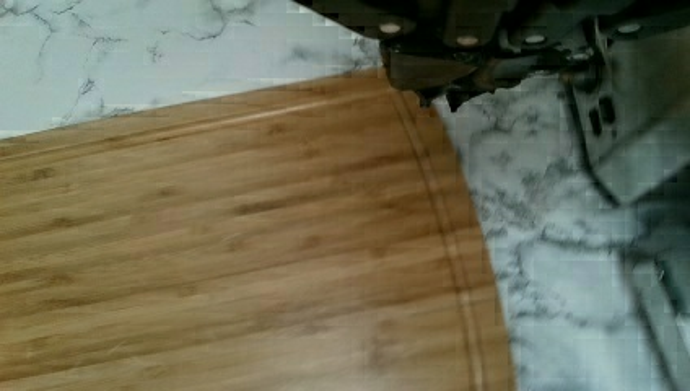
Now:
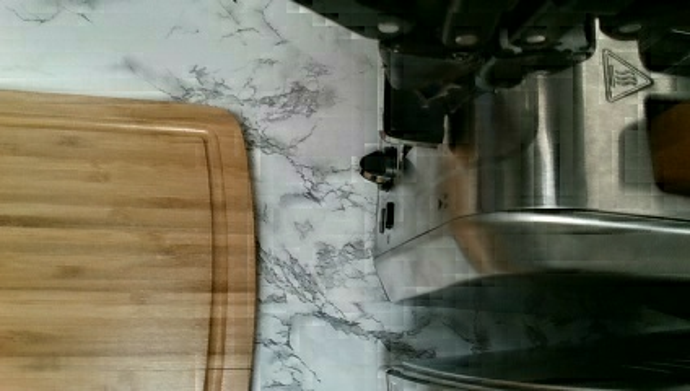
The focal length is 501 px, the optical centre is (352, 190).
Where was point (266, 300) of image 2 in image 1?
[486, 236]
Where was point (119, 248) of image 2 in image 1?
[347, 212]
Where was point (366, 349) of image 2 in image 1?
[601, 264]
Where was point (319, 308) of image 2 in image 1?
[541, 234]
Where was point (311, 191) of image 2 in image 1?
[497, 124]
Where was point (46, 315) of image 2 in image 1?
[303, 283]
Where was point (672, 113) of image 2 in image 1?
out of view
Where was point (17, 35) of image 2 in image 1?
[198, 53]
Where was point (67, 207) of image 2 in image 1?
[292, 186]
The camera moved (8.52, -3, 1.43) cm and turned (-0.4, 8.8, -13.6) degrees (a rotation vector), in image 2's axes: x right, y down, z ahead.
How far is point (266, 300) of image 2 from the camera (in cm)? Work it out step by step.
Same point in image 1: (486, 236)
Lens distortion: small
Without the rotation = (486, 236) rotated by (0.4, -8.8, 13.6) degrees = (393, 252)
Disparity in x = 393 − 266 = 127 px
Pixels from centre = 393 − 352 = 41 px
Depth = (focal length × move right − pixels from centre × move ahead) / disparity = (501 × 8.52 − 41 × 1.43) / 127 = (4268.52 − 58.63) / 127 = 4209.89 / 127 = 33.1 cm
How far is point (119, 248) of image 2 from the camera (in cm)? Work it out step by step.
Same point in image 1: (347, 212)
Lens distortion: small
Without the rotation = (347, 212) rotated by (0.4, -8.8, 13.6) degrees = (265, 198)
Disparity in x = 265 − 119 = 146 px
Pixels from centre = 265 − 352 = -87 px
Depth = (focal length × move right − pixels from centre × move ahead) / disparity = (501 × 8.52 − (-87) × 1.43) / 146 = (4268.52 − (-124.41)) / 146 = 4392.93 / 146 = 30.1 cm
